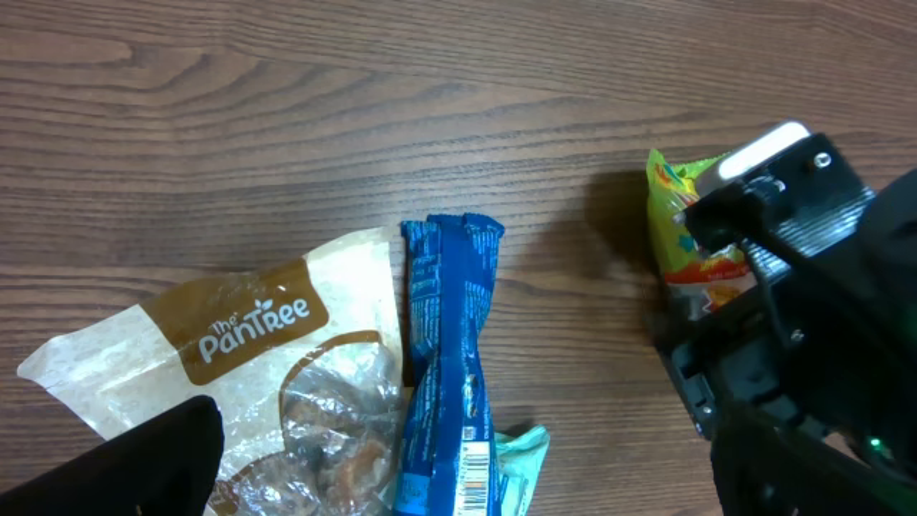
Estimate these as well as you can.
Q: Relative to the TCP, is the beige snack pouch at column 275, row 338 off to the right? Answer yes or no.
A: no
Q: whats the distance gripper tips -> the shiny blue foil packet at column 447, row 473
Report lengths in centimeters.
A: roughly 14.4 cm
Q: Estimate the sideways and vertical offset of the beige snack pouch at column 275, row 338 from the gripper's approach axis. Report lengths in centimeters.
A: 9.0 cm left, 6.3 cm down
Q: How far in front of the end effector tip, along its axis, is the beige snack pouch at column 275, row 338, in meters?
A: roughly 0.117 m
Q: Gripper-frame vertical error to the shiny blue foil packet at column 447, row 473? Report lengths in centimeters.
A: 11.8 cm down
